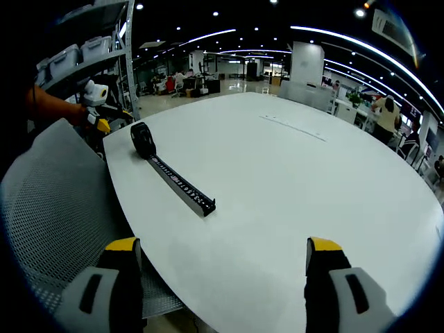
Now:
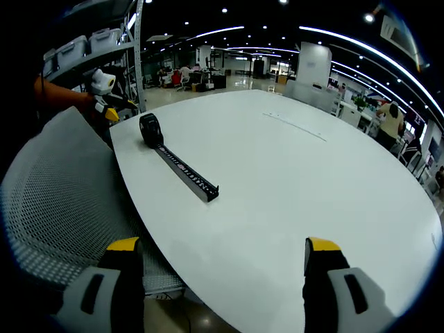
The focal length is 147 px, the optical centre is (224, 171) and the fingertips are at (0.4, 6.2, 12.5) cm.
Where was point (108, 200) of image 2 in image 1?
[101, 216]
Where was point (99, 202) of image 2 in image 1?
[92, 219]
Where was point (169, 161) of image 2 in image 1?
[162, 173]
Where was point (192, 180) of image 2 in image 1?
[186, 193]
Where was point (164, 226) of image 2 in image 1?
[159, 244]
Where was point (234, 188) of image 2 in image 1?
[232, 199]
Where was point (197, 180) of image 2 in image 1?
[192, 192]
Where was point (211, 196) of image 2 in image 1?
[207, 211]
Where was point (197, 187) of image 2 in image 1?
[192, 201]
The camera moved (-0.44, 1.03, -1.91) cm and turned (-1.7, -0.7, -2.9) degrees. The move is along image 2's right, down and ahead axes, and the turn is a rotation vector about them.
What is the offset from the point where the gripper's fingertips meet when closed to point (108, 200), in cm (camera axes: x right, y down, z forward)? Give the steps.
In image 1: (101, 216)
Lens distortion: too large to triangulate
Estimated depth ≈ 22.4 cm
Right of the camera ≈ -23.3 cm
Down from the camera ≈ 5.7 cm
From the fingertips = (right, down, depth) - fingertips = (-23.3, 5.7, 22.4) - (0.4, 6.2, 12.5) = (-23.7, -0.5, 9.9) cm
Would the fingertips close on that exact spot? no
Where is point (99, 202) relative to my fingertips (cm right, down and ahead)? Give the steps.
In image 1: (92, 219)
Lens distortion: too large to triangulate
Estimated depth ≈ 20.6 cm
Right of the camera ≈ -24.5 cm
Down from the camera ≈ 6.0 cm
From the fingertips = (right, down, depth) - fingertips = (-24.5, 6.0, 20.6) - (0.4, 6.2, 12.5) = (-24.9, -0.2, 8.1) cm
Would the fingertips close on that exact spot? no
